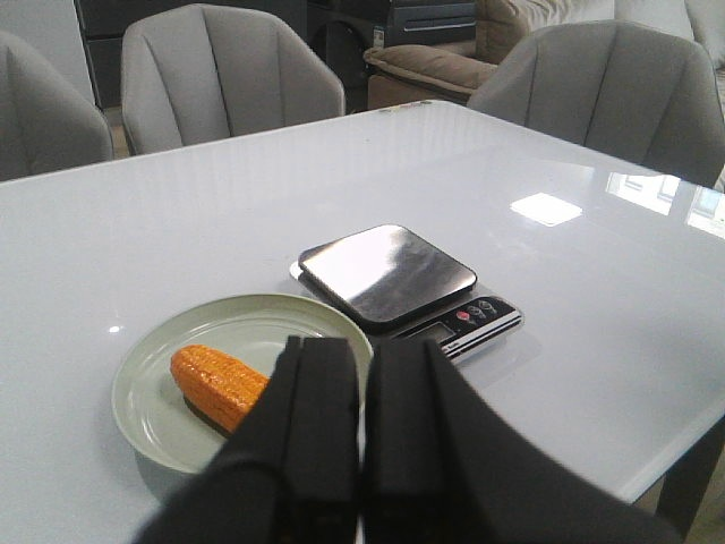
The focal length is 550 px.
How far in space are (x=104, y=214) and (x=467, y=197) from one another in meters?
0.481

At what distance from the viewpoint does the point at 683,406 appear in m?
0.455

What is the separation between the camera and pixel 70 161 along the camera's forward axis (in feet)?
3.310

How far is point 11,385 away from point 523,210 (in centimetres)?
60.6

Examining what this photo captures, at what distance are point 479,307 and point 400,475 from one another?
1.487 feet

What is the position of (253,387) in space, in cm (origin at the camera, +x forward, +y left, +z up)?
(39.0, 7.7, -9.8)

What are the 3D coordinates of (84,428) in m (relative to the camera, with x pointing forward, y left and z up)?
(0.412, 0.205, -0.134)

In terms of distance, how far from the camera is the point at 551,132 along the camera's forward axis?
1222 mm

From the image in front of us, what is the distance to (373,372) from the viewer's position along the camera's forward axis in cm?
10.5

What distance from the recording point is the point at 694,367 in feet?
1.620

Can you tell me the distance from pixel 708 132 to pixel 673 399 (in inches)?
30.70

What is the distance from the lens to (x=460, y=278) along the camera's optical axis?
1.756 feet

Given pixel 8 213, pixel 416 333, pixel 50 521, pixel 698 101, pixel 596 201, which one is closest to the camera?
pixel 50 521

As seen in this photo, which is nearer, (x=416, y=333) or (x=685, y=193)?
(x=416, y=333)

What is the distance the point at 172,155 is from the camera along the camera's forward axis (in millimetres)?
885

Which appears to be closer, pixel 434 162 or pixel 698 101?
pixel 434 162

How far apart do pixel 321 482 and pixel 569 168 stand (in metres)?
0.890

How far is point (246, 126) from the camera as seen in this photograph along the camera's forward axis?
126.6 cm

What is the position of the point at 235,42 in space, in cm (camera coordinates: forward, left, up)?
(121.9, 28.0, 44.6)

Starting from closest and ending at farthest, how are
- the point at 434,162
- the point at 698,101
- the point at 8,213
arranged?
the point at 8,213 → the point at 434,162 → the point at 698,101

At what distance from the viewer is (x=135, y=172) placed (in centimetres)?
82.6

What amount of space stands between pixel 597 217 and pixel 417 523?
737 mm

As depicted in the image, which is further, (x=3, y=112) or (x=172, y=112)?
(x=172, y=112)
